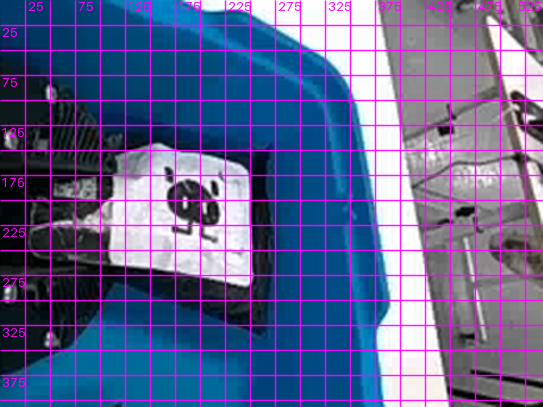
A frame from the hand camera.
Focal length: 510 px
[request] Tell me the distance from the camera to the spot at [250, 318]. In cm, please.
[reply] 23.4
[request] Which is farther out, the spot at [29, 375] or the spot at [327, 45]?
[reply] spot at [327, 45]
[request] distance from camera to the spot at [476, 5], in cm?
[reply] 318.2
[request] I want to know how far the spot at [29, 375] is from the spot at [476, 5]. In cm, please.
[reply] 353.9
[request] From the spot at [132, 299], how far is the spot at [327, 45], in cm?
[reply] 25.7
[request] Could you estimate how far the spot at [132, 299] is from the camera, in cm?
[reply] 21.6
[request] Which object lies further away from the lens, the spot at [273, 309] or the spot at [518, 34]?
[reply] spot at [518, 34]
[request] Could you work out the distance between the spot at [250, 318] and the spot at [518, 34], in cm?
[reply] 411.1
